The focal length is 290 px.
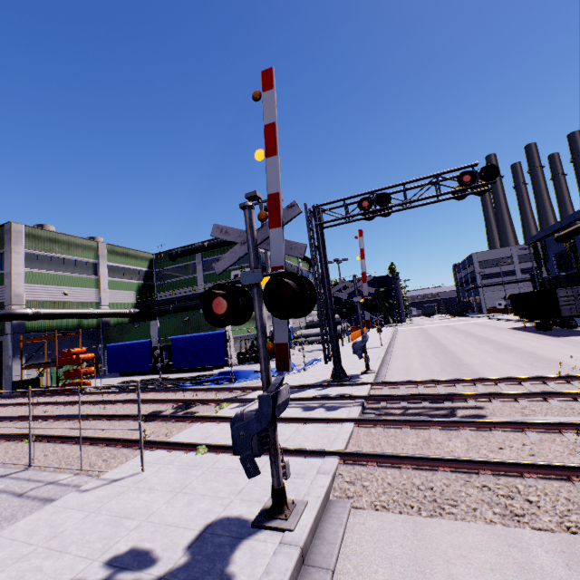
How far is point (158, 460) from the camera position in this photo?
7.22 m

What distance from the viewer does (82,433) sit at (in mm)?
10266

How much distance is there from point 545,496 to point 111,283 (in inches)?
1542

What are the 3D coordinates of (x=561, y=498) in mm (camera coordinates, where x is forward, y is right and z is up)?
(4441, 4157, -3199)

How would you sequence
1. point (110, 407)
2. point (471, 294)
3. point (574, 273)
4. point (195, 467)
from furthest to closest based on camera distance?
point (471, 294)
point (574, 273)
point (110, 407)
point (195, 467)

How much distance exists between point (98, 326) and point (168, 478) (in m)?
31.8

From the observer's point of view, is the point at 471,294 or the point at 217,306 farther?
the point at 471,294

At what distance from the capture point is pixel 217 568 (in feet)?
12.2

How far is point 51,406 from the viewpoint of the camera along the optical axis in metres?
15.9

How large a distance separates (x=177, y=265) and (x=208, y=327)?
15.9 metres

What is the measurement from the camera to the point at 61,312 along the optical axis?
27516 millimetres

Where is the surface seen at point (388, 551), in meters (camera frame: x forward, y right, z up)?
(3.99, 1.35, -3.59)

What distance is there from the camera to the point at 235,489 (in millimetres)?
5492

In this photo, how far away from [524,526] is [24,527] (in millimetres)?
8074

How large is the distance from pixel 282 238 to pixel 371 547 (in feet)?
15.5

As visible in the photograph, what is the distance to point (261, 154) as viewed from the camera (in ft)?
16.8

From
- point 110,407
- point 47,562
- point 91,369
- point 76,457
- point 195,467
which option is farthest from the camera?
point 91,369

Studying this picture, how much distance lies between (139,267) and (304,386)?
109 feet

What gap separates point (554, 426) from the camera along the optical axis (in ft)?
21.6

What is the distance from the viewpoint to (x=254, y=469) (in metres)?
4.39

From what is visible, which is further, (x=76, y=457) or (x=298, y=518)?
(x=76, y=457)

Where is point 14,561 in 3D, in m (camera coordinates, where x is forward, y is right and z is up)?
(4.28, -4.06, -4.00)
